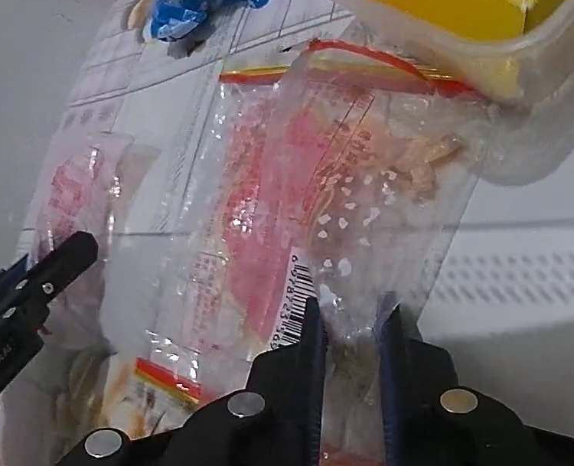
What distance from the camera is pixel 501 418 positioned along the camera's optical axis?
0.233ft

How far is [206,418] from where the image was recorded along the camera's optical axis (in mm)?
78

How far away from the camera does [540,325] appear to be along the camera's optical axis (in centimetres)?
10.5

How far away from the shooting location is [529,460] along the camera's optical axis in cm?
6.0

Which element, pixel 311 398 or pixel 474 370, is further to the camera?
pixel 474 370

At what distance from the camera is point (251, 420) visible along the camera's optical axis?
0.077 m

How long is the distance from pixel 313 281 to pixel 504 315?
0.172ft

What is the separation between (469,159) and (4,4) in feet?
1.373

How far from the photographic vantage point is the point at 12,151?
0.354 m

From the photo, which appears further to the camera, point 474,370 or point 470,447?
point 474,370

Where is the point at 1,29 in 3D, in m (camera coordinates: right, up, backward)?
(-0.263, 0.171, -0.336)

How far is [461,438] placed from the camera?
71 mm

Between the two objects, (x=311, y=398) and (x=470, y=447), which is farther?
(x=311, y=398)

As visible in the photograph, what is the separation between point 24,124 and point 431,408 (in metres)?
0.403

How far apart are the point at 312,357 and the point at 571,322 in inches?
2.54

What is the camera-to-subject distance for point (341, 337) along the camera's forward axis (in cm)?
12.1

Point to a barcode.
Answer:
[295, 300]

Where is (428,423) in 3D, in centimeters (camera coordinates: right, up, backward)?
(2.4, -3.4, -7.6)
